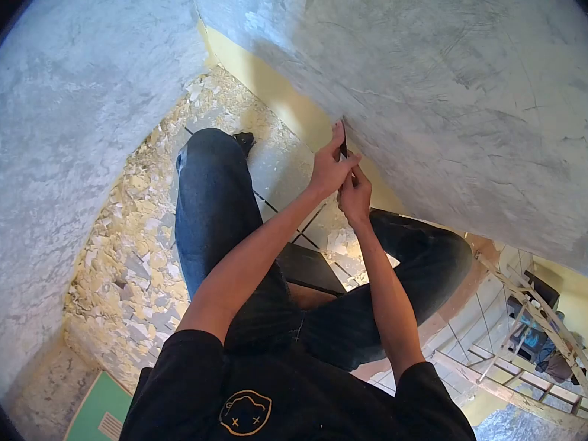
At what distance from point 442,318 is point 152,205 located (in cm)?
159.4

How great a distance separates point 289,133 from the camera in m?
0.817

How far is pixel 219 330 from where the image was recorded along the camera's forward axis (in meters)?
0.265

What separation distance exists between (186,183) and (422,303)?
20.23 inches

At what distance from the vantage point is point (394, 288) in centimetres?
37.3

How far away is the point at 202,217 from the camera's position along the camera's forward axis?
30.6cm

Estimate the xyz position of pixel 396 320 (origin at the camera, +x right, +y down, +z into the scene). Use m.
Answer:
(0.181, 0.178, 0.351)

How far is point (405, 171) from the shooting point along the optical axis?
1.249 ft

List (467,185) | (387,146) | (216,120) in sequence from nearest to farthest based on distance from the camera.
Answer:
(467,185), (387,146), (216,120)

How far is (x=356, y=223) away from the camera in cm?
41.7

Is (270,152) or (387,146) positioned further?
(270,152)

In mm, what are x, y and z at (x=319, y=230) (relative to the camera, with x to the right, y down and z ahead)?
(100, 41, 896)

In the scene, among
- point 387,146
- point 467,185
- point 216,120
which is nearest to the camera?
point 467,185

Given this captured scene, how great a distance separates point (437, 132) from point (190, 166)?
33.3 centimetres

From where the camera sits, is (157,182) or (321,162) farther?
(157,182)

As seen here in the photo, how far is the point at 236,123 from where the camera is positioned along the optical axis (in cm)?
79.2

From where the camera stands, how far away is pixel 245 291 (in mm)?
322

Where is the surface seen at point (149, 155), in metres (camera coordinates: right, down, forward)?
(-0.562, -0.256, 0.737)

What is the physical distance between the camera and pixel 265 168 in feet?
2.711

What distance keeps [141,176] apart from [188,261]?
0.649 m

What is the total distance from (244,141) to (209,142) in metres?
0.545

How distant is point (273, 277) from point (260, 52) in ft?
1.610
